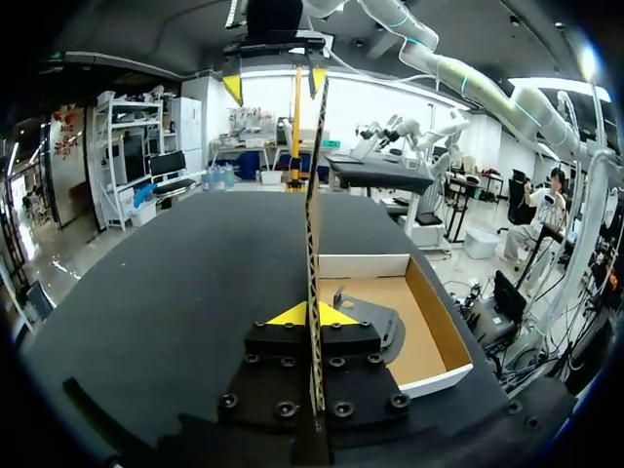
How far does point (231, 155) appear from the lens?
4.195 m

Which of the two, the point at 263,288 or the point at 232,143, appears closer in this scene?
the point at 263,288

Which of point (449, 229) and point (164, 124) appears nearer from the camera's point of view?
point (449, 229)

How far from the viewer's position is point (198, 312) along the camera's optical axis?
0.699 feet

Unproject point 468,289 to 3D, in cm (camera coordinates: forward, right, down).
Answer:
(129.5, 127.6, 49.7)

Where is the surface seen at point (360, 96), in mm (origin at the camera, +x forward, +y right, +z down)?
(4011, 1088, -3108)

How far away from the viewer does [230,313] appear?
220 mm

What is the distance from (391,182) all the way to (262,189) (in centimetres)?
280.0

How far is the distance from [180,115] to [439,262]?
4536 mm

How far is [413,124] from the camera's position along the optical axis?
1188 millimetres

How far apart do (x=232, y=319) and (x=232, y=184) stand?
394.5 cm

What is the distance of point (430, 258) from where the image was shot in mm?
1721

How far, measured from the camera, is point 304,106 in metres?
4.084

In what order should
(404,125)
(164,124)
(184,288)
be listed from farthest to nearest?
(164,124) → (404,125) → (184,288)

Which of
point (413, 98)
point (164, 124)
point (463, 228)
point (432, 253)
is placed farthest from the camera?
point (413, 98)

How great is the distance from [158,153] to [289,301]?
384.1 cm

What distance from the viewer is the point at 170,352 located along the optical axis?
152 mm

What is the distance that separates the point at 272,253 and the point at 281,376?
0.980ft

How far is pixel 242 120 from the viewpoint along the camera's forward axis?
4233mm

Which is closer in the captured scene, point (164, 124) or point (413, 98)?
point (164, 124)

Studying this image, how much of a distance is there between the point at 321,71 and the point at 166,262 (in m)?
0.380

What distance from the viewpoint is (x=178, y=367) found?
0.140m

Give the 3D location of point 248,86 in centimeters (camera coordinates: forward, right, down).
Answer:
(386.7, -155.8, -339.5)
